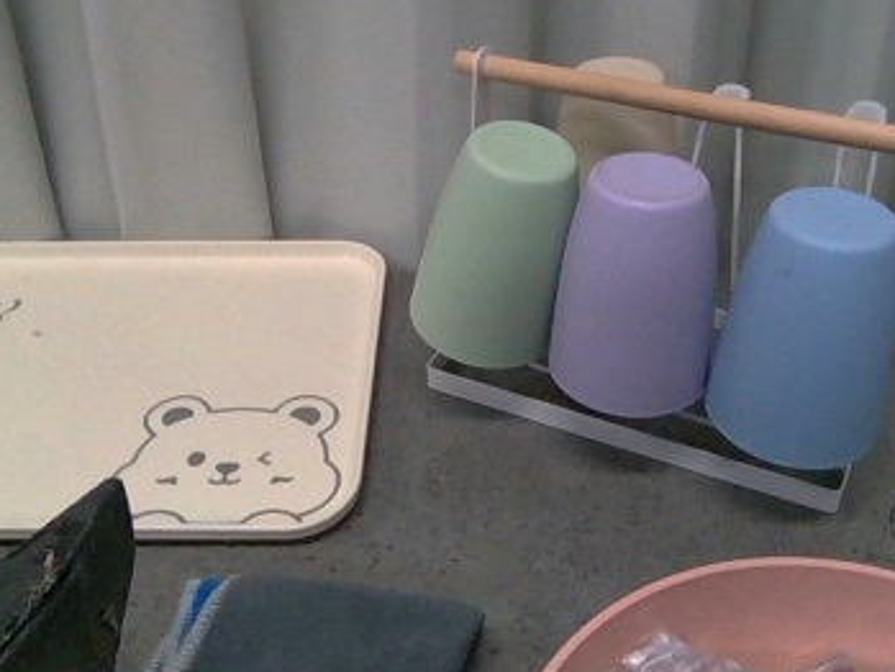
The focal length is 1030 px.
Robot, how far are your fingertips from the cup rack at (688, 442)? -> About 432 millimeters.
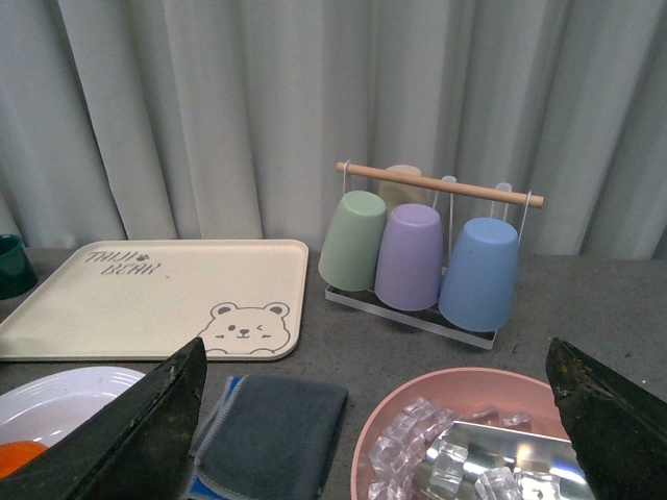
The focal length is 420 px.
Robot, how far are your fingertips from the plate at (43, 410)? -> About 434 millimeters.
